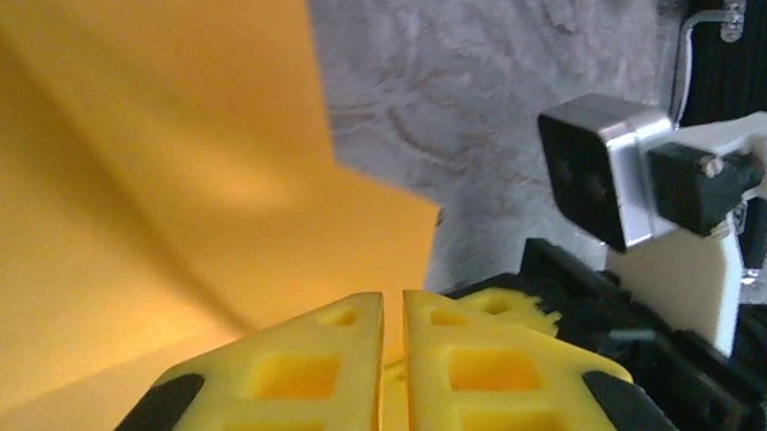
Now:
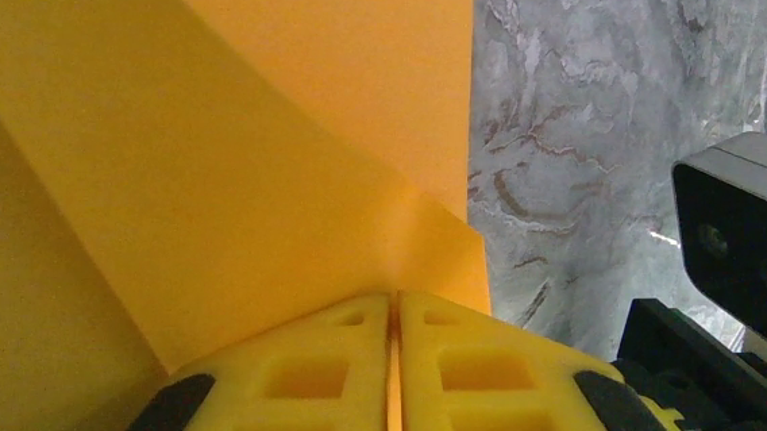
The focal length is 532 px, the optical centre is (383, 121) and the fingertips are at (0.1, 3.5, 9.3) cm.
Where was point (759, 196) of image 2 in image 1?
[577, 123]
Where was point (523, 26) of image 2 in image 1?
[403, 5]
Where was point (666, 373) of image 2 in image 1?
[541, 282]
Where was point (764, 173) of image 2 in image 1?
[589, 114]
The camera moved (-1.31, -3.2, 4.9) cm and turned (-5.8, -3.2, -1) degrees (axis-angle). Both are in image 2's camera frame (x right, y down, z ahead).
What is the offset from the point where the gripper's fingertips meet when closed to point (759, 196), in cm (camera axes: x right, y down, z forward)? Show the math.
Same point in image 1: (577, 123)
Lens distortion: small
Without the rotation = (577, 123) rotated by (5.8, 3.2, 1) degrees = (613, 72)
Parallax in x = 613 - 759 = -146 px
Pixels from centre = 613 - 383 = 230 px
Depth = (focal length * move right - pixels from centre * move ahead) / parallax = (532 * (-1.31) - 230 * 4.9) / (-146) = (-696.92 - 1127) / (-146) = -1823.92 / (-146) = 12.5 cm
Right of the camera ~ 9.0 cm
Down from the camera ~ 1.8 cm
Offset = (right, down, depth) - fingertips = (9.0, 1.8, 12.5) - (0.1, 3.5, 9.3) = (8.9, -1.7, 3.2) cm
Between the fingers? no
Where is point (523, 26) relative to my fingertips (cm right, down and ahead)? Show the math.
Same point in image 1: (403, 5)
Lens distortion: small
Without the rotation = (403, 5) rotated by (5.8, 3.2, 1) degrees = (436, -53)
Parallax in x = 436 - 523 = -87 px
Pixels from centre = 436 - 383 = 53 px
Depth = (focal length * move right - pixels from centre * move ahead) / parallax = (532 * (-1.31) - 53 * 4.9) / (-87) = (-696.92 - 259.7) / (-87) = -956.62 / (-87) = 11.0 cm
Right of the camera = (x - centre x) * depth / focal length = (523 - 383) * 11.0 / 532 = 2.9 cm
Down from the camera = (y - centre y) * depth / focal length = (26 - 121) * 11.0 / 532 = -2.0 cm
Offset = (right, down, depth) - fingertips = (2.9, -2.0, 11.0) - (0.1, 3.5, 9.3) = (2.8, -5.5, 1.7) cm
Between the fingers? no
